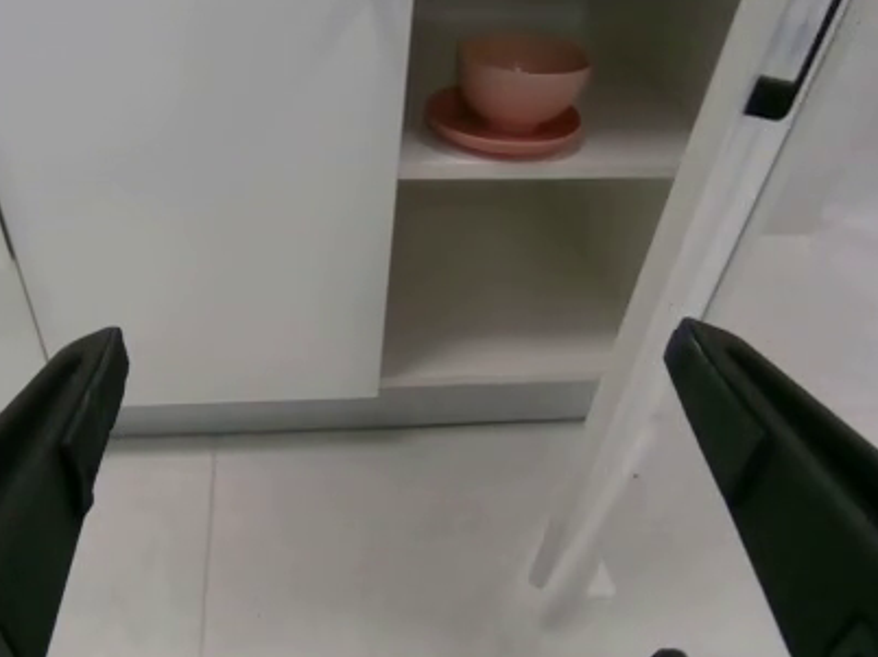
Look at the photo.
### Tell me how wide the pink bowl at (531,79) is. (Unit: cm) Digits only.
12.7

